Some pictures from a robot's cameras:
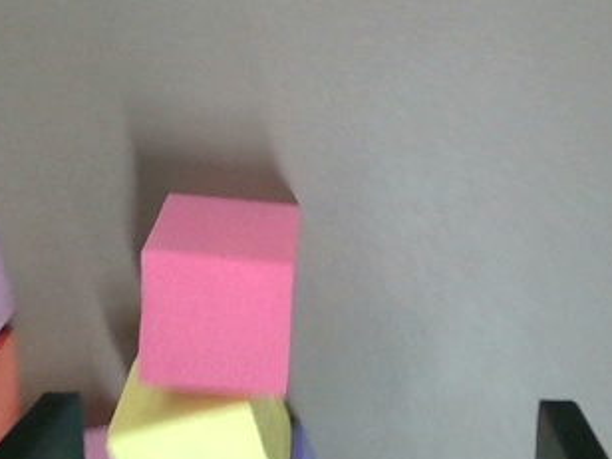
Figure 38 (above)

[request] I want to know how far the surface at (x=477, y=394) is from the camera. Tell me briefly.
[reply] About 38.6 cm from the camera.
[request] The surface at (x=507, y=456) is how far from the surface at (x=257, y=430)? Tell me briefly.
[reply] I get 15.2 cm.
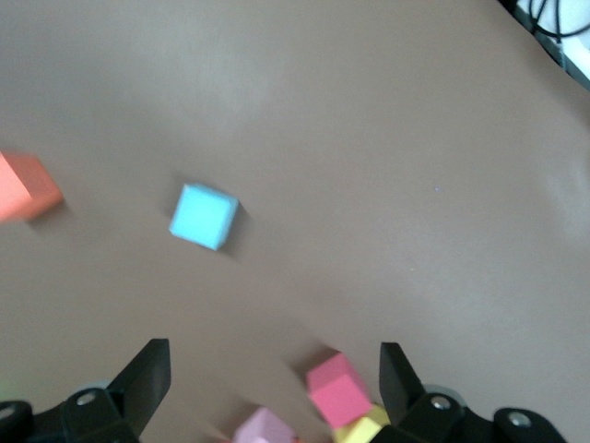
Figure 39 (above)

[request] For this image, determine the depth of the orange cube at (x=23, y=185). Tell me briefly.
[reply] Maybe 43.3 cm.
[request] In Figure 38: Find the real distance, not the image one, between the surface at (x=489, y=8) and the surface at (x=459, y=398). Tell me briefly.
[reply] The distance is about 19.1 cm.
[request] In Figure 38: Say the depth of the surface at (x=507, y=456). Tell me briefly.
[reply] 40.1 cm, roughly.
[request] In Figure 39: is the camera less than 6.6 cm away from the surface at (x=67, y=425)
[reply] nope
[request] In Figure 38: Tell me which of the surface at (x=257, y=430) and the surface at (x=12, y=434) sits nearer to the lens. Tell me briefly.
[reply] The surface at (x=12, y=434) is nearer the lens.
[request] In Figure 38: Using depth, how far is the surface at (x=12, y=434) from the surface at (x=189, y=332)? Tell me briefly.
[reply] I get 15.9 cm.
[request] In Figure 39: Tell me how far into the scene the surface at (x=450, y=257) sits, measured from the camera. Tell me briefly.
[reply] Estimated at 49.8 cm.
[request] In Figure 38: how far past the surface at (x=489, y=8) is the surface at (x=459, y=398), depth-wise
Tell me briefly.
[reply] Depth difference is 8.0 cm.
